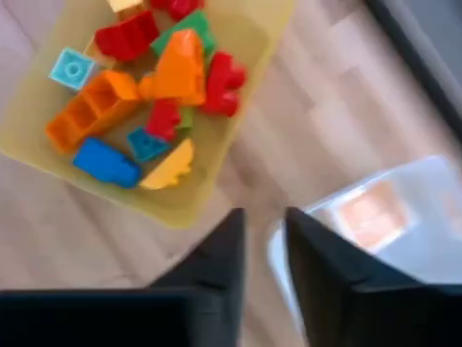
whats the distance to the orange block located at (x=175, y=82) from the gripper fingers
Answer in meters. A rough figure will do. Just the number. 0.21
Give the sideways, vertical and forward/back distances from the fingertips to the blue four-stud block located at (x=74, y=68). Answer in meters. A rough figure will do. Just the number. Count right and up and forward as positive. (-0.17, 0.04, 0.21)
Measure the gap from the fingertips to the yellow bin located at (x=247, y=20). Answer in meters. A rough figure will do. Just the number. 0.32
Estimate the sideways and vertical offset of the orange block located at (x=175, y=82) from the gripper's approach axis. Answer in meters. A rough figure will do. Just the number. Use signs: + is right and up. (-0.07, 0.03)
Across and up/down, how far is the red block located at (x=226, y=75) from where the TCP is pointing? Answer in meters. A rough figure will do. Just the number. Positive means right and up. (-0.03, 0.04)
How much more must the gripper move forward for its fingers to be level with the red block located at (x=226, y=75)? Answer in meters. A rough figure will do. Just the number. 0.24
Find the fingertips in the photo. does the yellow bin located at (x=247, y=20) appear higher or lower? higher
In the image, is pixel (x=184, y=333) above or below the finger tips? below
